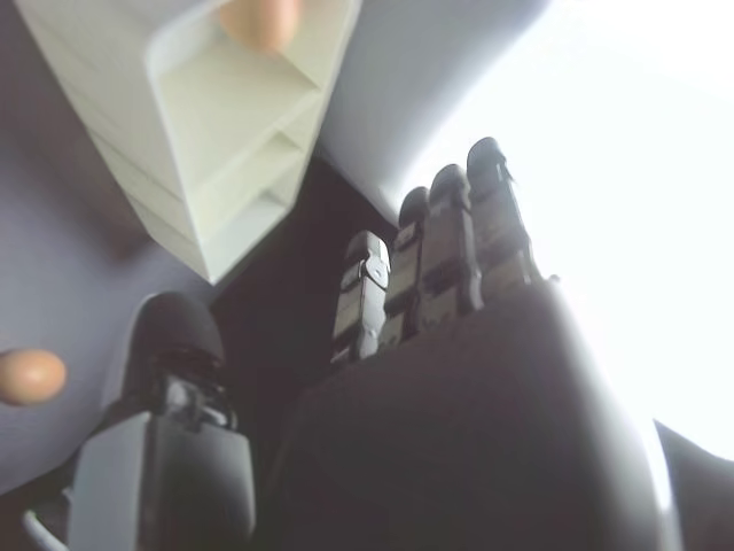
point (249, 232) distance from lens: 15.0 inches.
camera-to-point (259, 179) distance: 11.5 inches.
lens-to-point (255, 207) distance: 15.3 inches.
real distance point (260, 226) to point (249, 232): 0.6 inches.
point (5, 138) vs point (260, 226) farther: Point (260, 226).
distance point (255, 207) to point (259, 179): 4.1 inches.
